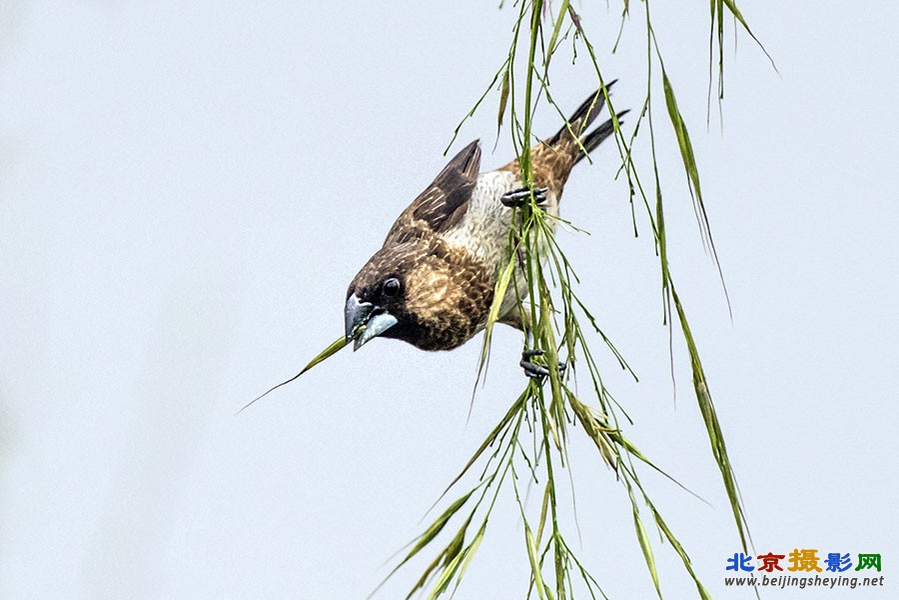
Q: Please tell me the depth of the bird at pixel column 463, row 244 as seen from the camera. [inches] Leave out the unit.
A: 23.0
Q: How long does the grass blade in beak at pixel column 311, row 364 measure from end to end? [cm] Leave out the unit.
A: 3.8
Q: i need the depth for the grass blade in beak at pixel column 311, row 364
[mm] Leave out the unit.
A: 530
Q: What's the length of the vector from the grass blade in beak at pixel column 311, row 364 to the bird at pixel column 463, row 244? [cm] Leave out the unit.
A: 7.6
